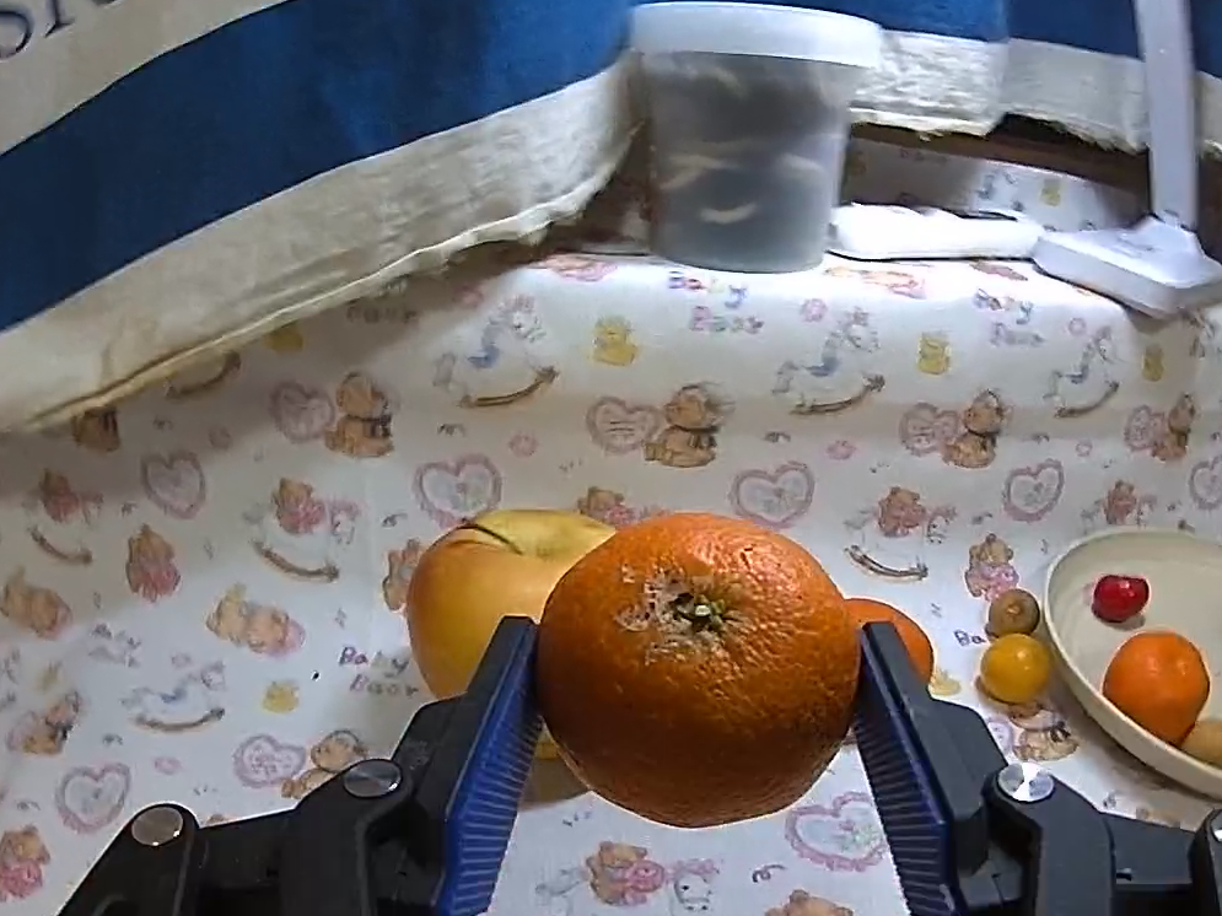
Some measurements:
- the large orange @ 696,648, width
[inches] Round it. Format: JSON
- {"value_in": 2}
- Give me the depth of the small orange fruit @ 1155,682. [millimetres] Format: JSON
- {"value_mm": 235}
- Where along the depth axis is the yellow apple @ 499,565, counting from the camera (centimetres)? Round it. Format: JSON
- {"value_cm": 23}
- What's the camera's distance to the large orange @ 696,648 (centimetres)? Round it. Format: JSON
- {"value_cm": 10}
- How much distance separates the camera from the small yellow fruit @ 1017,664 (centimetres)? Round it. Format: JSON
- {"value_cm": 27}
